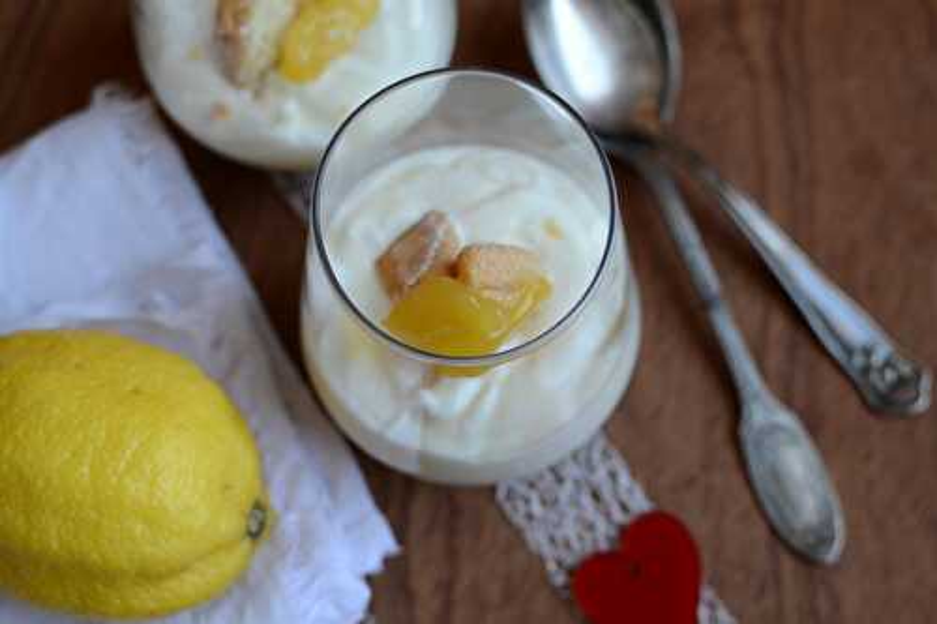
Seen from the camera, of the metal spoon at (761, 411) and the glass rim the further one is the metal spoon.
The true length of the golden biscuit chunk at (499, 270), not its pixel size, is 19 millimetres.
In reality, the glass rim is 60 millimetres wide.
In camera coordinates, the golden biscuit chunk at (499, 270) has a depth of 378 millimetres.
